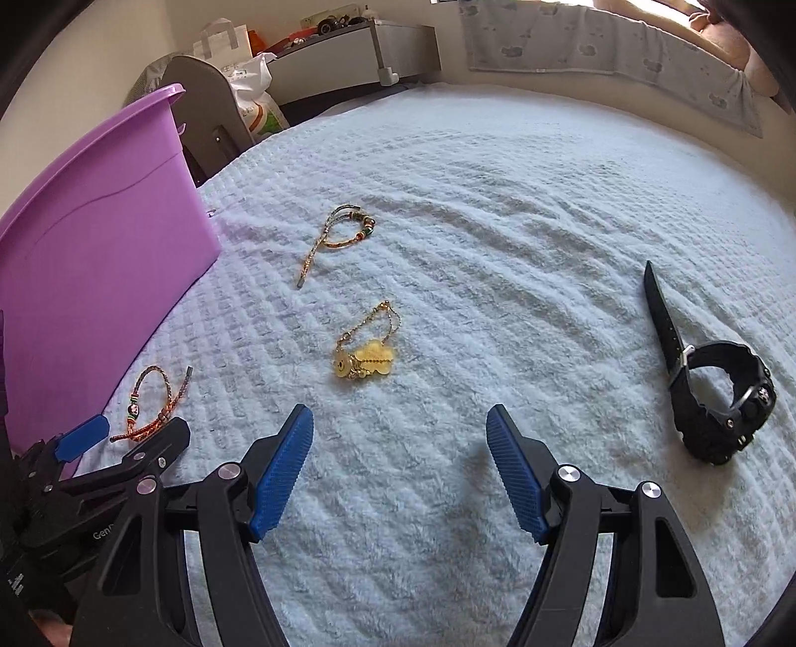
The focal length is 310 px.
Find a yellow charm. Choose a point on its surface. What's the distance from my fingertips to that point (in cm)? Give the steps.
Where the fingertips would meet: pixel (402, 424), depth: about 12.9 cm
Yellow charm: pixel (377, 356), depth: about 15.8 cm
Forward = object depth - fingertip depth = 15.8 - 12.9 = 2.9 cm
Right of the fingertips: about -1.3 cm
Down from the fingertips: about -2.8 cm
Straight-line distance = sqrt(forward^2 + right^2 + down^2) = sqrt(2.9^2 + (-1.3)^2 + (-2.8)^2) = 4.2 cm
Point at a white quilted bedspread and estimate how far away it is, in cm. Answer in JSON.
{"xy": [521, 212], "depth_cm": 22.3}
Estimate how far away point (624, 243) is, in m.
0.187
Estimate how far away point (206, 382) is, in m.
0.170
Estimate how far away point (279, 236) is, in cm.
26.0
